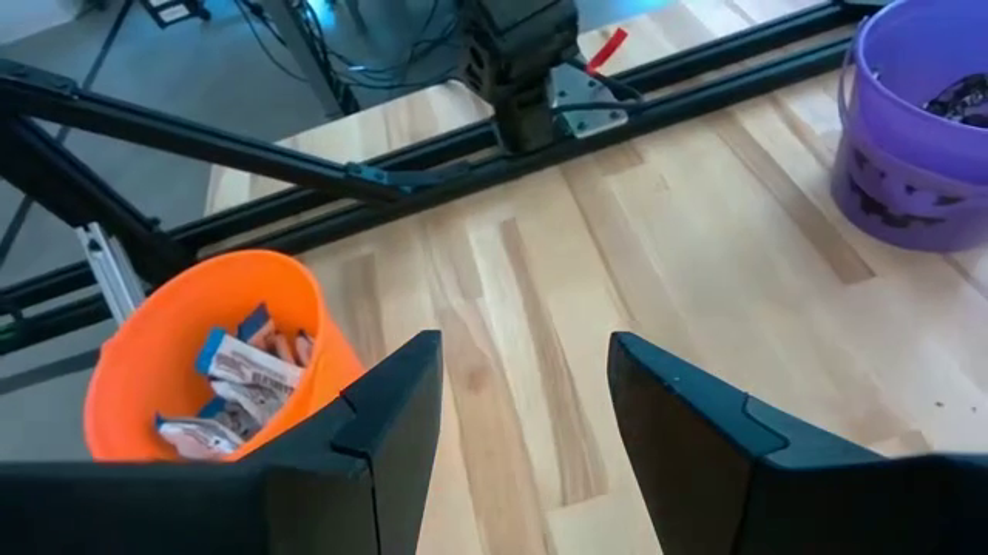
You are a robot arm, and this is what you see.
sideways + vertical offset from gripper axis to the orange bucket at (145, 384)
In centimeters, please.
You'd move 23.0cm to the left and 12.0cm down.
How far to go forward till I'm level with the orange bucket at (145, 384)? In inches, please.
About 6.9in.
